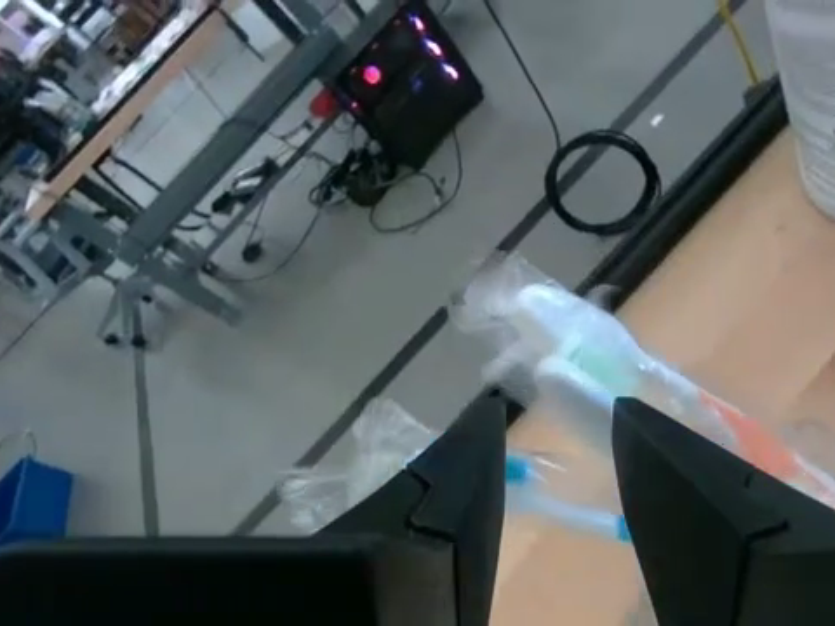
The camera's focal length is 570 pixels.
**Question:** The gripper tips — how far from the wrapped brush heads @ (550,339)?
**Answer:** 22 mm

